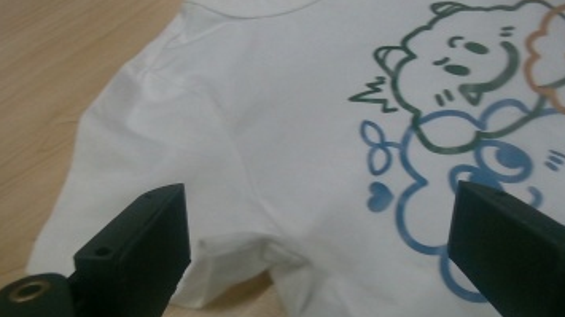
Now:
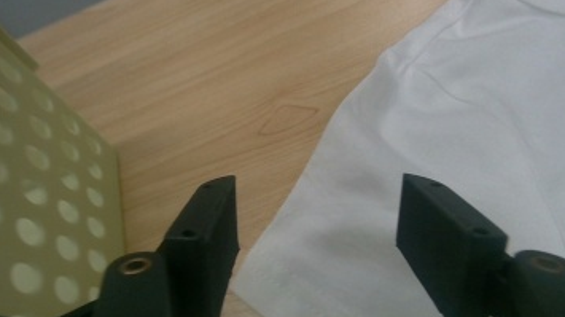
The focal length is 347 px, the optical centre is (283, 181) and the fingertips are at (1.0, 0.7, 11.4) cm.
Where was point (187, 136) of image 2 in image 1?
out of view
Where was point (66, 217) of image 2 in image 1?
out of view
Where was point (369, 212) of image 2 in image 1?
[125, 183]
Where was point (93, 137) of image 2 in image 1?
out of view
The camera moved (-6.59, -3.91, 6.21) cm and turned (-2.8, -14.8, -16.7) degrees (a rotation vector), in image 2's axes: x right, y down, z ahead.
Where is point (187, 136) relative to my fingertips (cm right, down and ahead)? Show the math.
In image 1: out of view, so can't triangulate
Depth by eye ≈ 18.2 cm
Right of the camera = (x - centre x) × depth / focal length = (187 - 283) × 18.2 / 347 = -5.0 cm
Down from the camera = (y - centre y) × depth / focal length = (136 - 181) × 18.2 / 347 = -2.4 cm
From the fingertips = (right, down, depth) - fingertips = (-5.0, -2.4, 18.2) - (1.0, 0.7, 11.4) = (-6.0, -3.1, 6.8) cm
Would closing now pinch that exact spot? no
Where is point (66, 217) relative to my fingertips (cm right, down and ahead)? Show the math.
In image 1: out of view, so can't triangulate
Depth by eye ≈ 12.2 cm
Right of the camera = (x - centre x) × depth / focal length = (66 - 283) × 12.2 / 347 = -7.6 cm
Down from the camera = (y - centre y) × depth / focal length = (217 - 181) × 12.2 / 347 = 1.3 cm
From the fingertips = (right, down, depth) - fingertips = (-7.6, 1.3, 12.2) - (1.0, 0.7, 11.4) = (-8.6, 0.6, 0.8) cm
Would closing now pinch that exact spot? no
